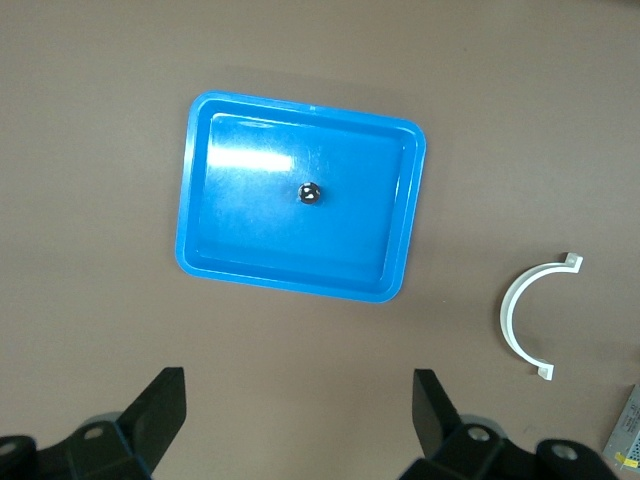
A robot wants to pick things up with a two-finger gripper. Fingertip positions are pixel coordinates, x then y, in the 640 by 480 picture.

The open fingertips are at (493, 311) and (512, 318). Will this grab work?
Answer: Yes

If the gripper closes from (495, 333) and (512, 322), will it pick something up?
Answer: Yes

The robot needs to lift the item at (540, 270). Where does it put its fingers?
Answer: [[493, 343], [521, 333]]

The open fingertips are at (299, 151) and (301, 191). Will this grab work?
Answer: No

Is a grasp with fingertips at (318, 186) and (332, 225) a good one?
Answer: No

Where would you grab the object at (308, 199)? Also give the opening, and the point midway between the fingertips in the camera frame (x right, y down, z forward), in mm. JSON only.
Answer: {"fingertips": [[293, 193], [326, 193]], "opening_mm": 47, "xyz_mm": [-19, -73, 558]}

